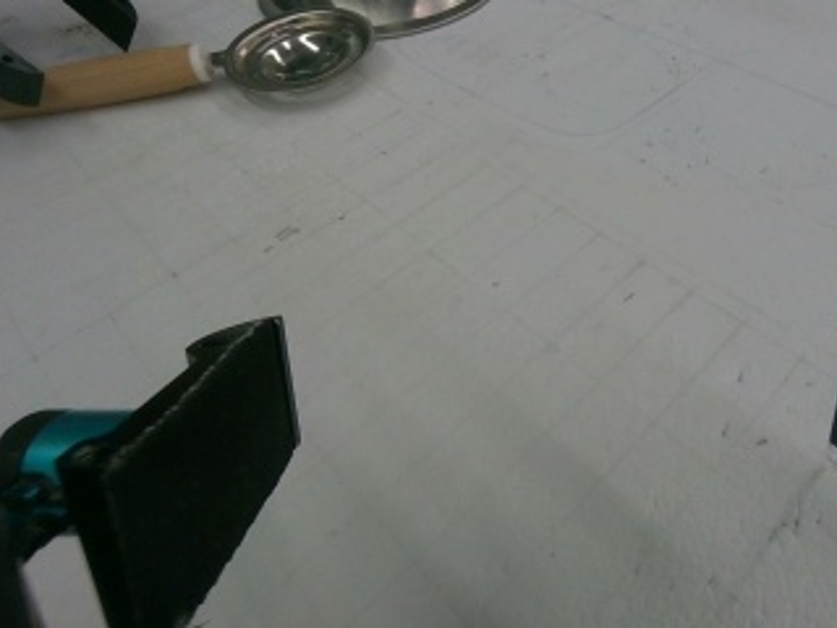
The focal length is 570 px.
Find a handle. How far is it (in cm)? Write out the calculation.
Pixel: (116, 79)
Edges: (73, 64), (80, 108)
Size in the image = √((80 - 73)² + (108 - 64)²) = 45 px
Physical size ≈ 1.9 cm
Distance = focal length × physical size / size in the image = 570 × 1.9 / 45 = 24.1 cm
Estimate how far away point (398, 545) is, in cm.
14.1
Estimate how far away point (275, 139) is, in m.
0.249
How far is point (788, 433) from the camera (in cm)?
15.6
